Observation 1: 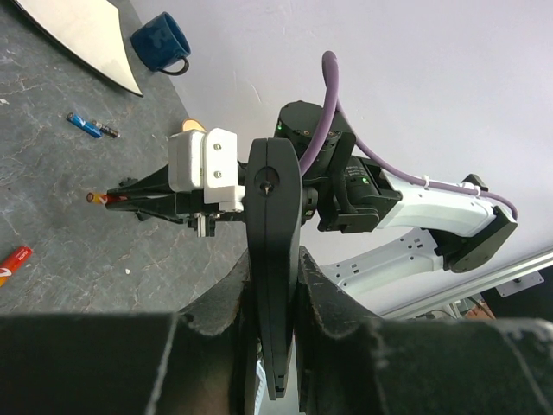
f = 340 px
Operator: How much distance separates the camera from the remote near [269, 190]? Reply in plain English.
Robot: Relative to the camera, the remote near [269, 190] sits at a depth of 8.1 cm.
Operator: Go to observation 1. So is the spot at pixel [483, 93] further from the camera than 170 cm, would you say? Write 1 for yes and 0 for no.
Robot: 0
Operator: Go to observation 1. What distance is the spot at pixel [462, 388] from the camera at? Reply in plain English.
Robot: The spot at pixel [462, 388] appears at a camera distance of 3.0 cm.
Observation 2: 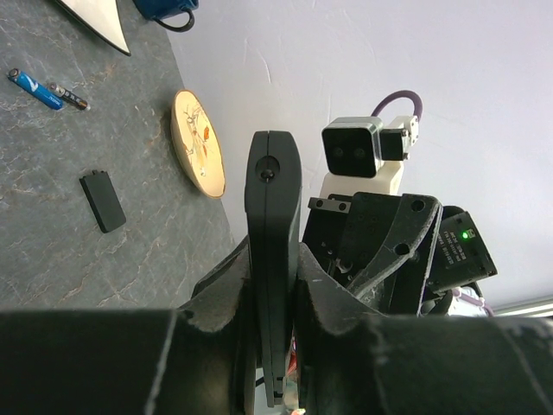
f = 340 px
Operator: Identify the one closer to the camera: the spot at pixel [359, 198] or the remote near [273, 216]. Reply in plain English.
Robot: Comparing the spot at pixel [359, 198] with the remote near [273, 216], the nearer to the camera is the remote near [273, 216].
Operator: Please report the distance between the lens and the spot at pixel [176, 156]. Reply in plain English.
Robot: The range from the camera to the spot at pixel [176, 156] is 53.9 cm.
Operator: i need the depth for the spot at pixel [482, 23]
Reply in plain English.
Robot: The depth of the spot at pixel [482, 23] is 64.0 cm.
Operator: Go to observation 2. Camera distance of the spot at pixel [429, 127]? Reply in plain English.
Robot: The distance from the camera to the spot at pixel [429, 127] is 69.9 cm.
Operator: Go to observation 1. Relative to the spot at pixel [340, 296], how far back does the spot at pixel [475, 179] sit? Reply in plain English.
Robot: The camera's distance to the spot at pixel [475, 179] is greater than its distance to the spot at pixel [340, 296] by 38.3 cm.
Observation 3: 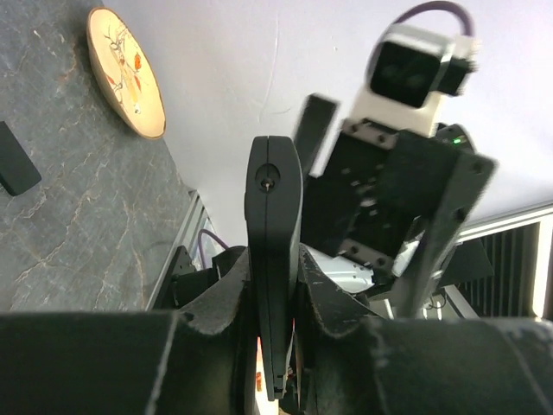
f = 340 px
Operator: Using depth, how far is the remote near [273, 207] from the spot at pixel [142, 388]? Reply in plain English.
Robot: As the crow flies, the remote near [273, 207] to the spot at pixel [142, 388] is 5.3 cm.
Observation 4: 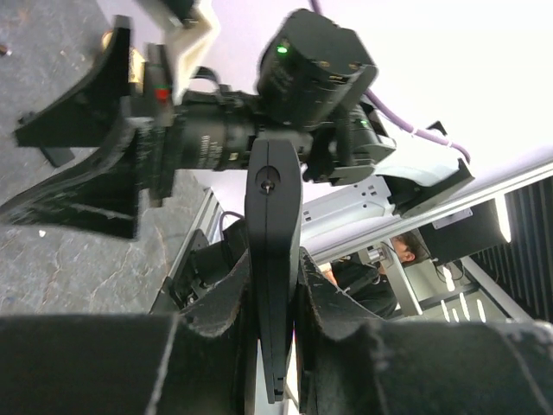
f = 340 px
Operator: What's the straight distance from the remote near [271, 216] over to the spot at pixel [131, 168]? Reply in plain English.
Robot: The 3D distance between the remote near [271, 216] and the spot at pixel [131, 168] comes to 14.8 cm.
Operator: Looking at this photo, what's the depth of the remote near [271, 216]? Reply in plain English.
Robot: From the lens, the remote near [271, 216] is about 7.6 cm away.
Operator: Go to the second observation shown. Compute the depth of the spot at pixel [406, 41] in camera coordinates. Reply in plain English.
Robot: The depth of the spot at pixel [406, 41] is 66.0 cm.
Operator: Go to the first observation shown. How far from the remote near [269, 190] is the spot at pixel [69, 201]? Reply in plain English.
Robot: A straight line from the spot at pixel [69, 201] to the remote near [269, 190] would be 33.7 cm long.
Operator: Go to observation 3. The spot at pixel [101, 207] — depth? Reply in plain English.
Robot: The spot at pixel [101, 207] is at a depth of 39.5 cm.
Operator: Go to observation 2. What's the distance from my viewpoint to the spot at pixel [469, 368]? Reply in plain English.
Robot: Looking through the camera, the spot at pixel [469, 368] is about 3.1 cm away.
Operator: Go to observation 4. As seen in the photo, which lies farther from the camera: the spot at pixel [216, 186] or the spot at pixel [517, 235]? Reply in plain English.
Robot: In terms of distance to the camera, between the spot at pixel [216, 186] and the spot at pixel [517, 235] the larger belongs to the spot at pixel [517, 235].
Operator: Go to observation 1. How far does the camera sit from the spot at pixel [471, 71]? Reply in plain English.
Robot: From where the picture was taken, the spot at pixel [471, 71] is about 76.4 cm away.
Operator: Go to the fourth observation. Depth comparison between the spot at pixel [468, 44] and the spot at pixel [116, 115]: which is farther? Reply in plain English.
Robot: When the spot at pixel [468, 44] and the spot at pixel [116, 115] are compared by camera distance, the farther is the spot at pixel [468, 44].
